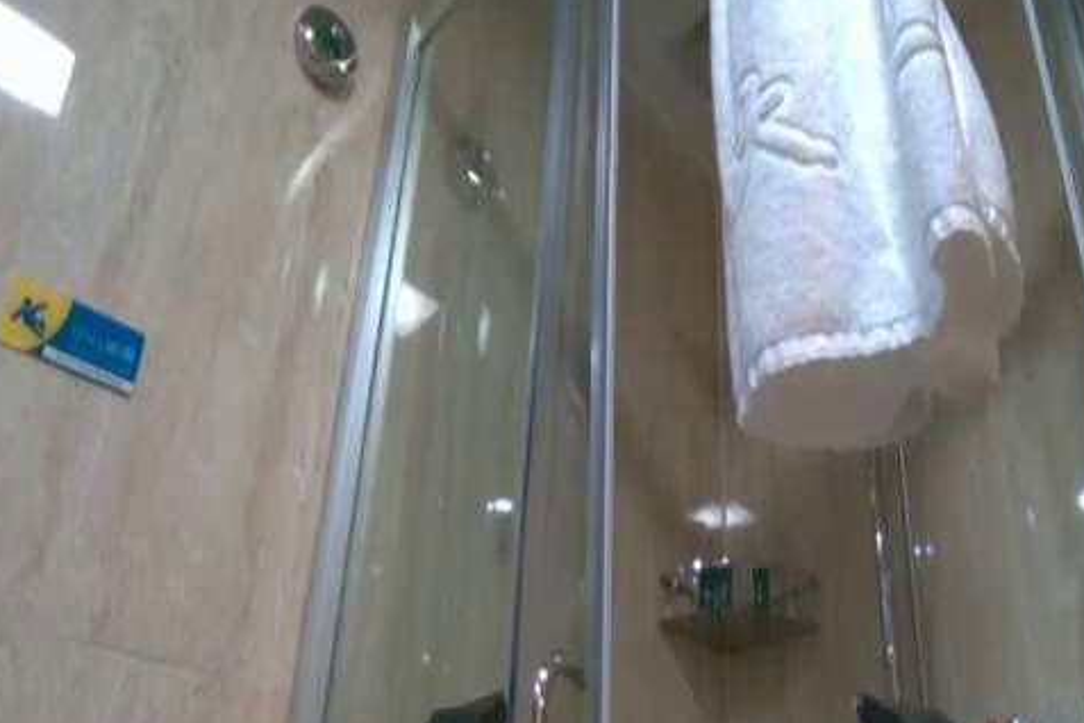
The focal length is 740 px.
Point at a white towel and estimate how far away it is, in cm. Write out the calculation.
Position in the image: (873, 276)
Edge pixels: (722, 184), (1003, 167)
Size in the image = sqrt((1003 - 722)^2 + (184 - 167)^2) = 282 px
Physical size: about 20.6 cm
Distance = focal length * physical size / size in the image = 740 * 20.6 / 282 = 54.1 cm
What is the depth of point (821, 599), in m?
1.39
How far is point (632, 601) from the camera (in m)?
1.30
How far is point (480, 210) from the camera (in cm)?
100.2
